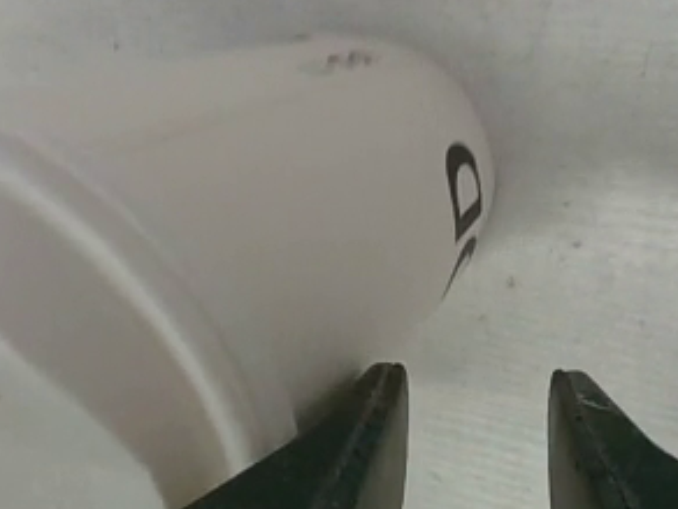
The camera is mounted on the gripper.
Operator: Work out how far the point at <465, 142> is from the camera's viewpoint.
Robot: The distance between the lens and the point at <465, 142> is 19.3 cm.
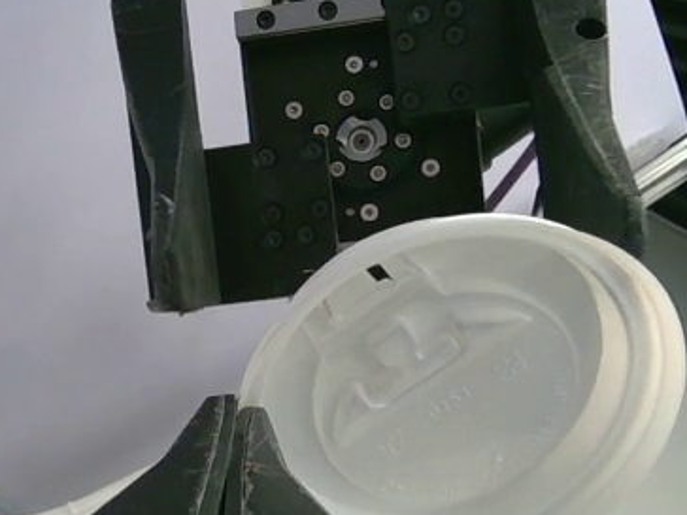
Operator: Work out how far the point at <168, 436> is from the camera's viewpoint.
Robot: The distance between the lens and the point at <168, 436> is 87.7 cm.
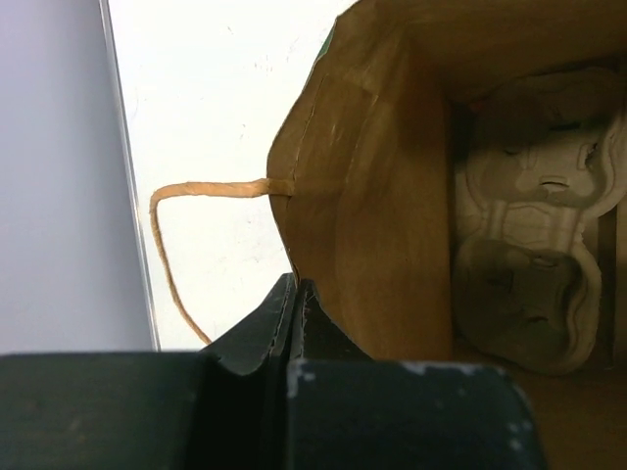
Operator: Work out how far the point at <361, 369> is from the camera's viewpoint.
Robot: The distance between the lens and the point at <361, 369> is 3.3 cm.
